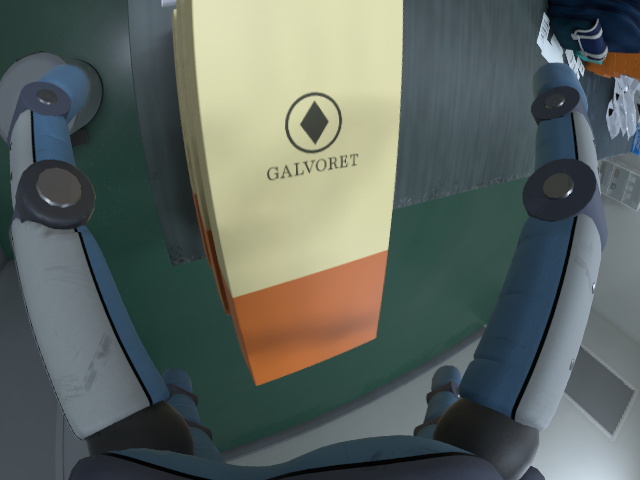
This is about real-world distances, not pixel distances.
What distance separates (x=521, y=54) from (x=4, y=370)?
1.468 metres

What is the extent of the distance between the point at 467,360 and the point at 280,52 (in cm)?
338.5

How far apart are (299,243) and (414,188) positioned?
46.7cm

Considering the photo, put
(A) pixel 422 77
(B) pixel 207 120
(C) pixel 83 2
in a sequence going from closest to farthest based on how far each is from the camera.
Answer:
1. (B) pixel 207 120
2. (A) pixel 422 77
3. (C) pixel 83 2

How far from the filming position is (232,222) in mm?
162

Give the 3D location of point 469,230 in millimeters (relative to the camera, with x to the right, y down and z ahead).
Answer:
(1083, -69, 2138)

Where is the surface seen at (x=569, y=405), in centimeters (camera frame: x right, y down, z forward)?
(245.9, 163.1, 216.3)

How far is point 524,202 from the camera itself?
5.7 cm

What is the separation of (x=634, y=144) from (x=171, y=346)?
135.69 inches

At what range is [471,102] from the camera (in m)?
0.566

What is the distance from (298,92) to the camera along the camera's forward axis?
14.5 cm

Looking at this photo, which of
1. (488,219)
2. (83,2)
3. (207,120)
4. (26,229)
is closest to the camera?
(26,229)

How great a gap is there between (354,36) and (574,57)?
1095 millimetres

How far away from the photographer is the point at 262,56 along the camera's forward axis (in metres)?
0.129

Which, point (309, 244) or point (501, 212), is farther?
point (501, 212)

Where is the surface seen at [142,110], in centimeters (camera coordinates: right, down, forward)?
(-21.8, -15.9, 32.8)

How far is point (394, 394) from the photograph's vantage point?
8.521 feet

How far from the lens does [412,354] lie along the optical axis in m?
2.633

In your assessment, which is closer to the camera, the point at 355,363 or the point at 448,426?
the point at 448,426

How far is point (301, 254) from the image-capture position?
7.62 inches

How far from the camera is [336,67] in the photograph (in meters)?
0.147

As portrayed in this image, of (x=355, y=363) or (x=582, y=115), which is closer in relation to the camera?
(x=582, y=115)

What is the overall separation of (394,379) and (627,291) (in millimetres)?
3334
